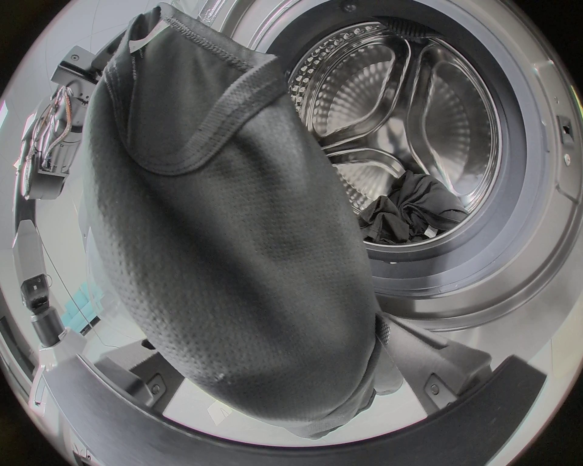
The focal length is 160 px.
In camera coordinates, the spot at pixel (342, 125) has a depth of 34.9 cm.
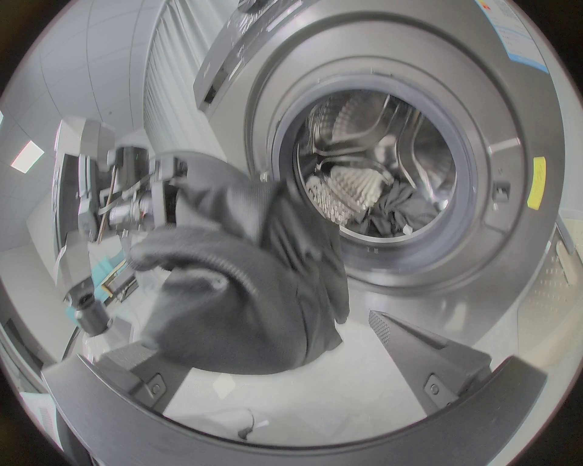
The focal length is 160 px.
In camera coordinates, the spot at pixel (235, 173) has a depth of 30.6 cm.
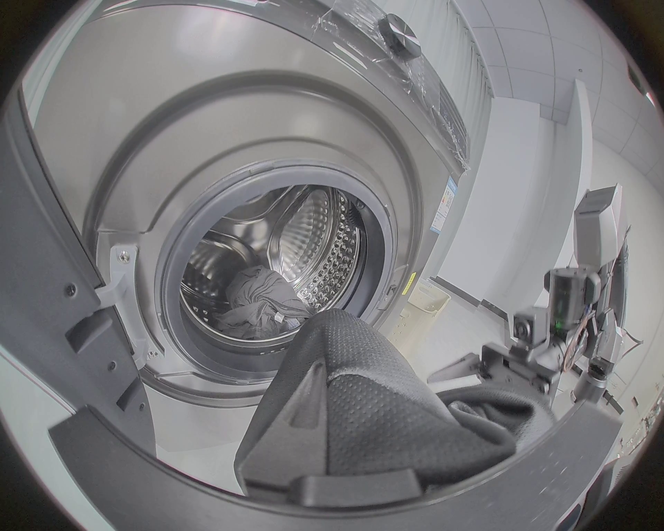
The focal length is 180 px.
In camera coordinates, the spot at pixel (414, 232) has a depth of 29.6 cm.
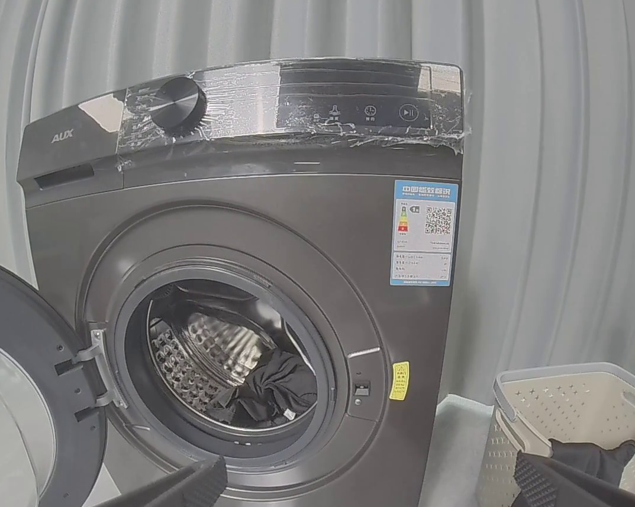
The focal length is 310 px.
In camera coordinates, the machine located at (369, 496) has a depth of 37.4 cm.
